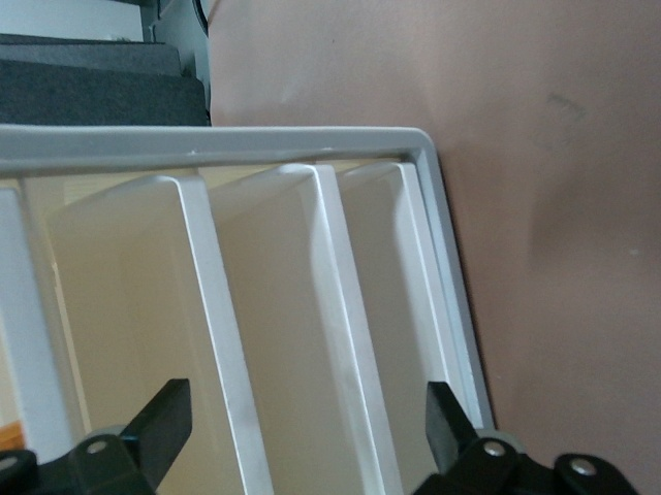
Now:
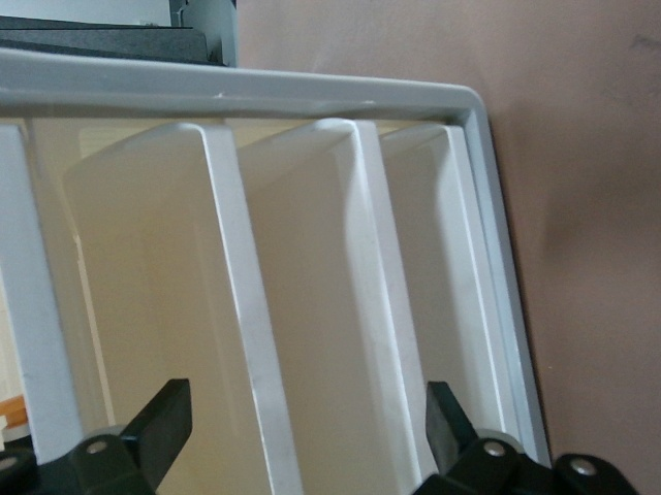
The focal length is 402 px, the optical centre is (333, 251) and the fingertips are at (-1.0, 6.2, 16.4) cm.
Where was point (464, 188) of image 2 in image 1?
[416, 216]
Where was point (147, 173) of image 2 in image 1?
[126, 213]
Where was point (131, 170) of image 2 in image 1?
[112, 212]
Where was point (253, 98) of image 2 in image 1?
[223, 153]
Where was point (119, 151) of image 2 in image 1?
[101, 198]
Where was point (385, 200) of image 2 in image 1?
[344, 235]
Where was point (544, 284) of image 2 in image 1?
[491, 300]
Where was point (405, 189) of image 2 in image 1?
[366, 216]
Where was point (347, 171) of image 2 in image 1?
[310, 206]
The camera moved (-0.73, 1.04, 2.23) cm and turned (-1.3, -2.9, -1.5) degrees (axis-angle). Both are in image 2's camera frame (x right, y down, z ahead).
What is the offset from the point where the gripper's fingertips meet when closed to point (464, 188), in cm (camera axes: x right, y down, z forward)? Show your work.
Same point in image 1: (416, 216)
Lens distortion: small
With the camera's turn undone = (416, 216) rotated by (1.3, 2.9, 1.5) degrees = (439, 209)
Shift in x = 439 - 464 = -25 px
Pixels from centre = 439 - 333 = 106 px
Depth = (focal length · move right - pixels from centre · move ahead) / shift = (402 · (-0.73) - 106 · 2.23) / (-25) = (-293.46 - 236.38) / (-25) = -529.84 / (-25) = 21.2 cm
Right of the camera = (x - centre x) · depth / focal length = (464 - 333) · 21.2 / 402 = 6.9 cm
Down from the camera = (y - centre y) · depth / focal length = (188 - 251) · 21.2 / 402 = -3.3 cm
Offset = (right, down, depth) - fingertips = (6.9, -3.3, 21.2) - (-1.0, 6.2, 16.4) = (7.9, -9.5, 4.8) cm
Is that point where the fingertips would close? no
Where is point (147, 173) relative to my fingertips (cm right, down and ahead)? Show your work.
Same point in image 1: (126, 213)
Lens distortion: small
With the camera's turn undone = (126, 213) rotated by (1.3, 2.9, 1.5) degrees = (152, 200)
Shift in y = 200 - 173 = 27 px
Pixels from centre = 200 - 251 = -51 px
Depth = (focal length · move down - pixels from centre · move ahead) / shift = (402 · 1.04 - (-51) · 2.23) / 27 = (418.08 - (-113.73)) / 27 = 531.81 / 27 = 19.7 cm
Right of the camera = (x - centre x) · depth / focal length = (147 - 333) · 19.7 / 402 = -9.1 cm
Down from the camera = (y - centre y) · depth / focal length = (173 - 251) · 19.7 / 402 = -3.8 cm
Offset = (right, down, depth) - fingertips = (-9.1, -3.8, 19.7) - (-1.0, 6.2, 16.4) = (-8.1, -10.0, 3.3) cm
Is that point where the fingertips would close? no
